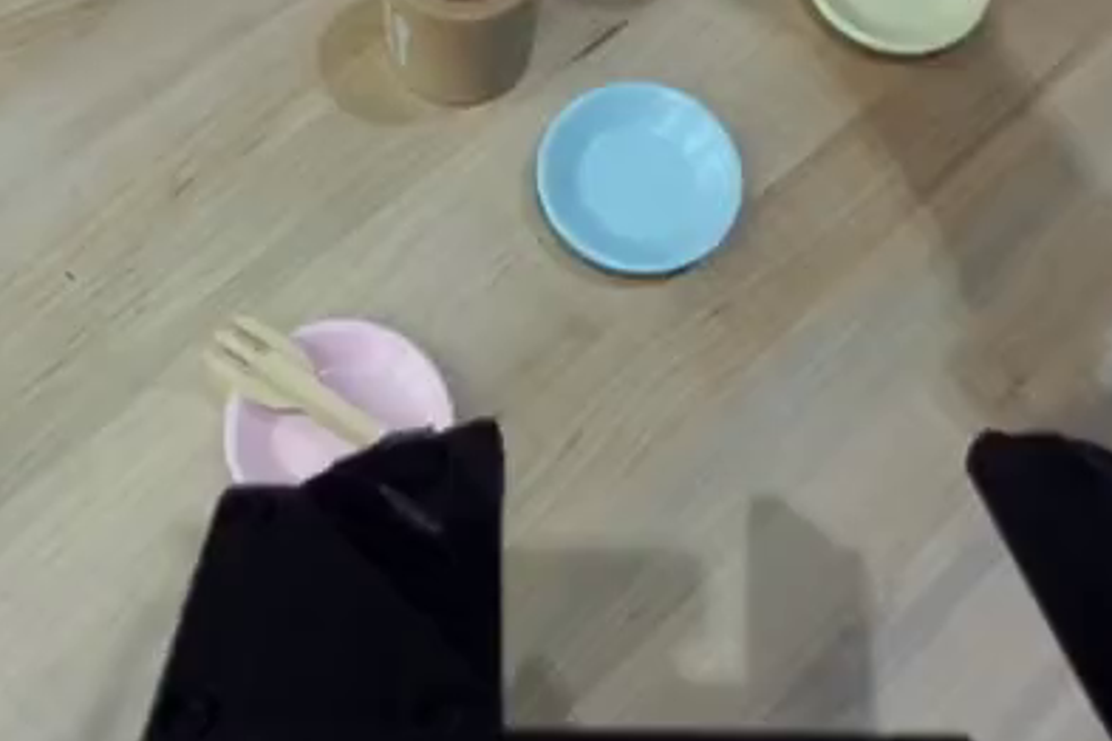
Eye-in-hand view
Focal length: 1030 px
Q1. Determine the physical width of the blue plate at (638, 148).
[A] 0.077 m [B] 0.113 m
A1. [A] 0.077 m

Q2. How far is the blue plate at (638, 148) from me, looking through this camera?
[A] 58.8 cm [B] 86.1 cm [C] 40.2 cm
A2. [C] 40.2 cm

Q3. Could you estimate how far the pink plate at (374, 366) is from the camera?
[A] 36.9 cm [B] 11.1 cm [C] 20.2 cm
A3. [A] 36.9 cm

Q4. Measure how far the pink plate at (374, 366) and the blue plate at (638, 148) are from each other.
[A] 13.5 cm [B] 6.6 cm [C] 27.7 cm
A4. [A] 13.5 cm

